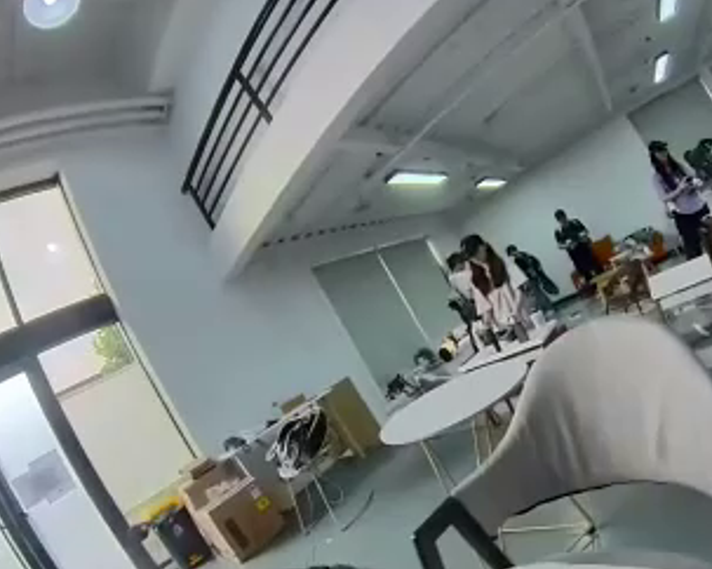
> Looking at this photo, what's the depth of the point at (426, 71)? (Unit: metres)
2.880 metres
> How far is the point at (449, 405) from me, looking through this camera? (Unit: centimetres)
97.5 centimetres
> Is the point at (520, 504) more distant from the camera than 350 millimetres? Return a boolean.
True
